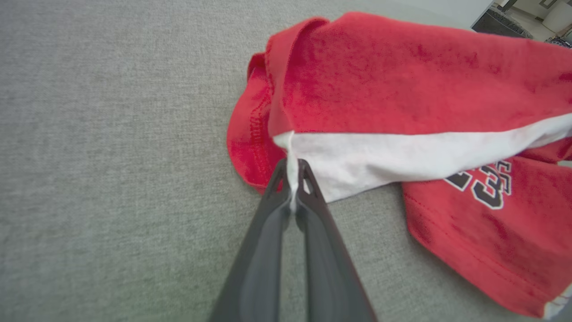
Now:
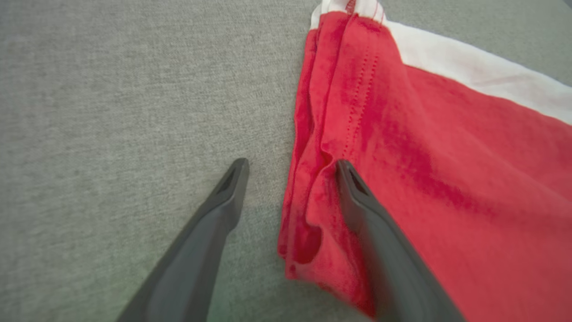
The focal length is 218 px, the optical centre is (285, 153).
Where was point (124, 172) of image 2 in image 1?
[94, 13]
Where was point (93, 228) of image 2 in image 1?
[67, 27]
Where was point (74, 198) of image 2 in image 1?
[62, 17]
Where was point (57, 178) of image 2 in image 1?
[57, 10]
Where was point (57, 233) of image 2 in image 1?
[46, 26]
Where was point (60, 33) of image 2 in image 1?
out of view
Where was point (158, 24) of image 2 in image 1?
out of view
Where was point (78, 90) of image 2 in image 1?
out of view
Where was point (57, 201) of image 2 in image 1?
[53, 16]
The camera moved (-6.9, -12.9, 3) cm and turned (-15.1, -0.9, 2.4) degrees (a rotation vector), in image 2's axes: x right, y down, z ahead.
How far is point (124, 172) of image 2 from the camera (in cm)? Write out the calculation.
In image 1: (94, 13)
Lens distortion: too large to triangulate
Depth ≈ 8.2 cm
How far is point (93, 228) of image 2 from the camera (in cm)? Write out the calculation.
In image 1: (67, 27)
Lens distortion: too large to triangulate
Depth ≈ 7.4 cm
